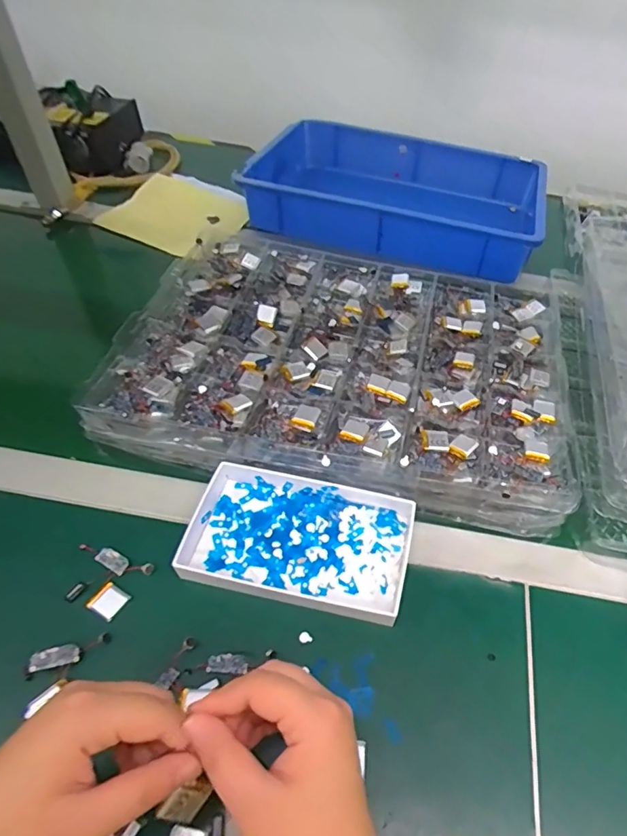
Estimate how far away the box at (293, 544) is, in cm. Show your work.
Edge pixels: (190, 520), (406, 569)
Real size ≈ 18.4 cm
Size in pixels = √((406 − 190)² + (569 − 520)²) = 221 px
Focal length ≈ 500 px
Depth = focal length × real size / size in pixels = 500 × 18.4 / 221 = 41.6 cm
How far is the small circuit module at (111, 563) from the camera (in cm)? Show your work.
Edge pixels: (98, 550), (126, 571)
Real size ≈ 2.7 cm
Size in pixels = √((126 − 98)² + (571 − 550)²) = 35 px
Depth = focal length × real size / size in pixels = 500 × 2.7 / 35 = 38.6 cm
